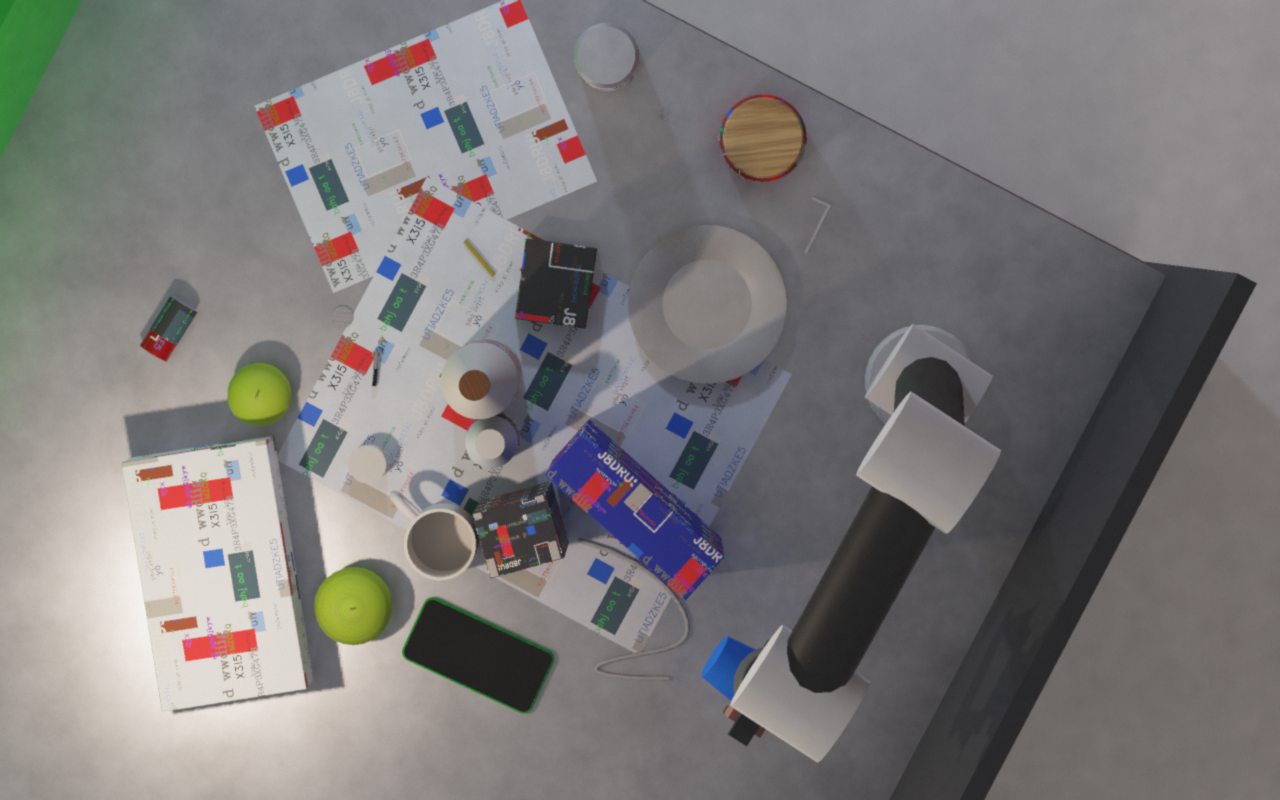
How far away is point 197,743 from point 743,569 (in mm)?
597

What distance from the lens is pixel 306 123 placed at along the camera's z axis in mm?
4972

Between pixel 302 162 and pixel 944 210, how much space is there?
2.187 feet

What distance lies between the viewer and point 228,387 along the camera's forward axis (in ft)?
16.232

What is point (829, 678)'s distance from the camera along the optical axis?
4.344 metres

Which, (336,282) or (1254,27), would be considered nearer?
(336,282)

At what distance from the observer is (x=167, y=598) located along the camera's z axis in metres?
4.893

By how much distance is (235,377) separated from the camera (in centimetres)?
493.9

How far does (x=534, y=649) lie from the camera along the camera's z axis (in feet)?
16.354

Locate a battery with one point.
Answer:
[168, 328]

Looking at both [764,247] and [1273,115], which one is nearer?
[764,247]

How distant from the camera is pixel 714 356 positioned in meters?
4.970

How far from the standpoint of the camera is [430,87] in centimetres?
496.9

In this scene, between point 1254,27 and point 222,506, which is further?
point 1254,27

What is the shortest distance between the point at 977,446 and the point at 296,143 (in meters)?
1.037

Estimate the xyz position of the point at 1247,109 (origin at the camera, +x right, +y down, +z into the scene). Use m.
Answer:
(0.709, -0.339, 5.602)

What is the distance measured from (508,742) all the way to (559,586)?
0.562ft

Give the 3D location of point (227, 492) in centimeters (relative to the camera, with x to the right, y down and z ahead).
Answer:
(-42.0, 9.4, 488.8)
